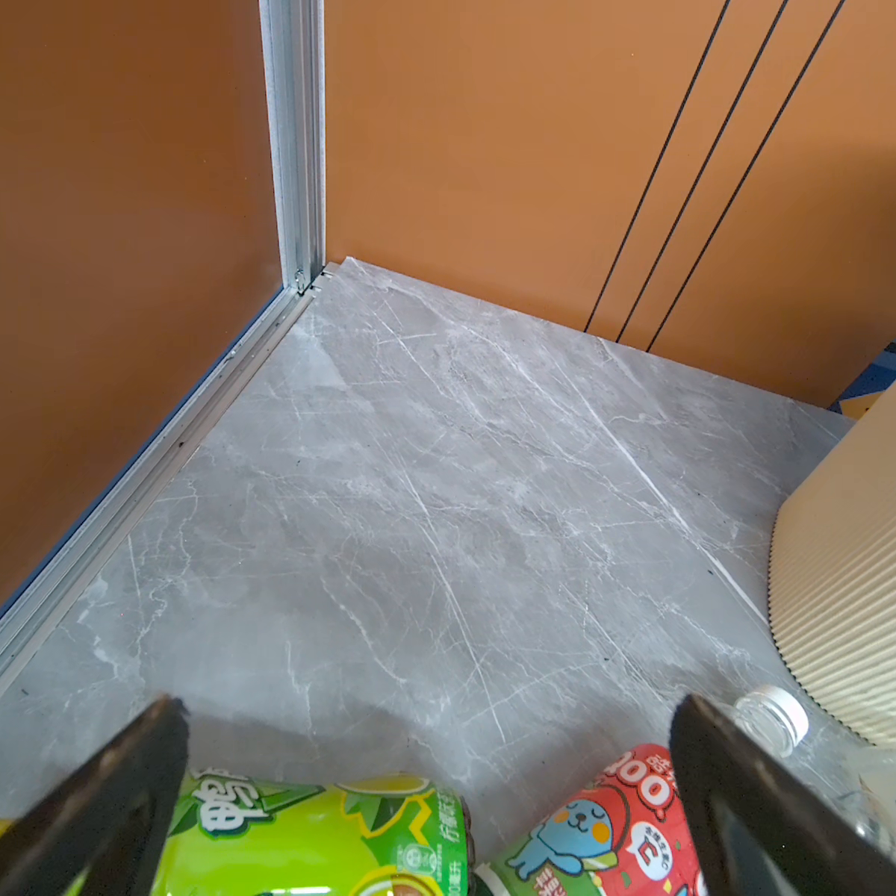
<question>From the camera, which is not to the right of the other, the yellow-green labelled bottle at pixel <305, 829> or the red cartoon-labelled bottle at pixel <599, 829>?</question>
<answer>The yellow-green labelled bottle.</answer>
<question>From the camera's view, which side of the yellow-green labelled bottle at pixel <305, 829> should I push, left or right, to slide it away from the red cartoon-labelled bottle at pixel <599, 829>?</question>
<answer>Right.</answer>
